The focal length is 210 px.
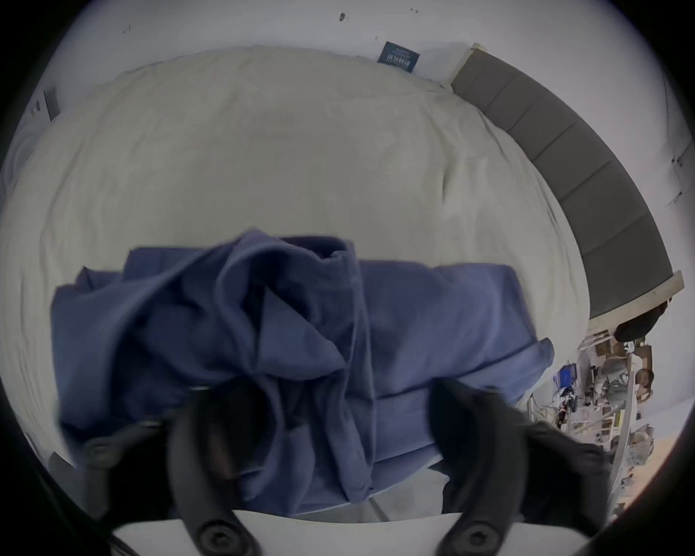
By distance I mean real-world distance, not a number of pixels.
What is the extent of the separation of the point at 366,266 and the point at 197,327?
0.413ft

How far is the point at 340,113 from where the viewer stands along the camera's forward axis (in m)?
0.243

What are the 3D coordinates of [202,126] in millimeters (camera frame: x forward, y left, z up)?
(173, 174, 183)

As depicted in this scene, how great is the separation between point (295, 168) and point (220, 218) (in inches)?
3.40

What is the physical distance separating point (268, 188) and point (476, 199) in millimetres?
277

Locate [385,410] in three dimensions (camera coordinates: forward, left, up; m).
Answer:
(0.125, -0.026, -0.089)

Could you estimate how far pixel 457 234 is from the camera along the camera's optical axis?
218 millimetres

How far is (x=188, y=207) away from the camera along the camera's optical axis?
0.141 meters

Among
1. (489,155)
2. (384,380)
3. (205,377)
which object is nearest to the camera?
(205,377)

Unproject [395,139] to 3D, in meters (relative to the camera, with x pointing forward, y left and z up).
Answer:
(0.252, -0.066, 0.193)

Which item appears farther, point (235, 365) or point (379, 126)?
point (379, 126)

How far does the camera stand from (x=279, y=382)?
11.0cm

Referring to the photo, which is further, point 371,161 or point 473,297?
point 371,161

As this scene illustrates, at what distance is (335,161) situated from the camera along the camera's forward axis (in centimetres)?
20.3

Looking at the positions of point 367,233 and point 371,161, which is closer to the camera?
point 367,233

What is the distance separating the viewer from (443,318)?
16.0 cm

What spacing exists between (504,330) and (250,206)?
27.6 cm

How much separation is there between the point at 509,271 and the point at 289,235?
10.44 inches

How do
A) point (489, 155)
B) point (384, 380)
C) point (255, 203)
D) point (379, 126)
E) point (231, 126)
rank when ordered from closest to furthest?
1. point (384, 380)
2. point (255, 203)
3. point (231, 126)
4. point (379, 126)
5. point (489, 155)

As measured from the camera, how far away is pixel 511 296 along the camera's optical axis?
0.692ft

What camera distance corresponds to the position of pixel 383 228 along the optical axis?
0.189 meters

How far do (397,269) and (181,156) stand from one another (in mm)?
245

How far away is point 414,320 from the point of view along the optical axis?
151mm
